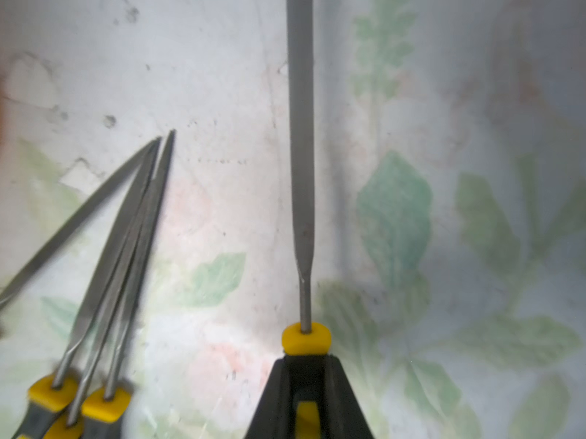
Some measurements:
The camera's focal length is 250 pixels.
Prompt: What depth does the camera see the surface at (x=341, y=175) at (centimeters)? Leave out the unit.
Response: 9.9

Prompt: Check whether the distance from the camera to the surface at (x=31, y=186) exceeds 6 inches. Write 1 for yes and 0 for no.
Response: 0

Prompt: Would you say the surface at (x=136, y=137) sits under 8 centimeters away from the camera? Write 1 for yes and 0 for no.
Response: 0

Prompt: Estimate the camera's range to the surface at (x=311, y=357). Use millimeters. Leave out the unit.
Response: 83

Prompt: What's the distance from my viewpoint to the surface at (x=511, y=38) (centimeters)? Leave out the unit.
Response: 8.9

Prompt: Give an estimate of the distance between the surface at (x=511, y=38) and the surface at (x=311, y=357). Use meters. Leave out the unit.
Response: 0.128

